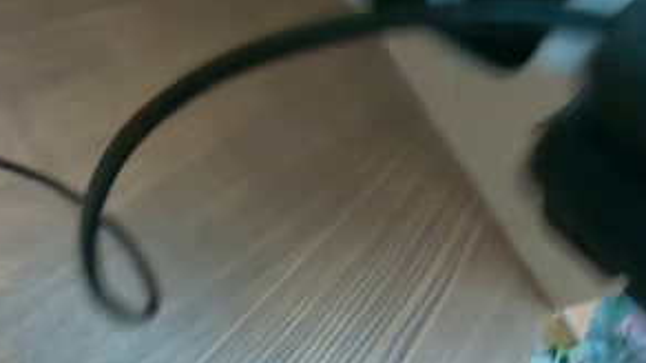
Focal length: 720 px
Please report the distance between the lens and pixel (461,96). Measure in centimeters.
83.5 cm
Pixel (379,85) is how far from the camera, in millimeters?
805 mm
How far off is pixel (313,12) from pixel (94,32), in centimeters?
28.2 cm
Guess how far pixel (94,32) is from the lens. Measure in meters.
0.556 m
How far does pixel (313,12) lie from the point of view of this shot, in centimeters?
77.6 cm
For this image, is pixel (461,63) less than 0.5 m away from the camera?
no
